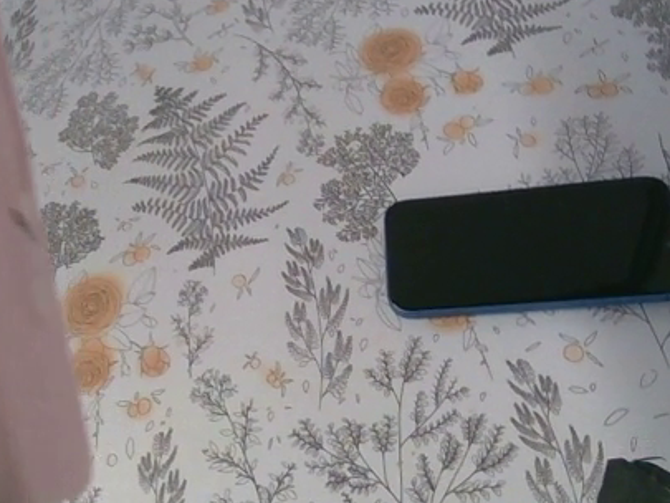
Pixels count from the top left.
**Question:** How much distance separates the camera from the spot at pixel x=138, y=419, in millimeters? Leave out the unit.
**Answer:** 371

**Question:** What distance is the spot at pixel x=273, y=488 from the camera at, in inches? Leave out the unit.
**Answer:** 13.5

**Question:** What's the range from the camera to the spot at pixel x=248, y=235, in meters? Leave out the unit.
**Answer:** 0.419

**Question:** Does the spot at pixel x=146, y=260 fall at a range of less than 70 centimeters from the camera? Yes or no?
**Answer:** Yes.

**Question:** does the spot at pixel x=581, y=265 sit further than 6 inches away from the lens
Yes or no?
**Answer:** Yes.

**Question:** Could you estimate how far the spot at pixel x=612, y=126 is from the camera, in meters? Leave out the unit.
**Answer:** 0.422

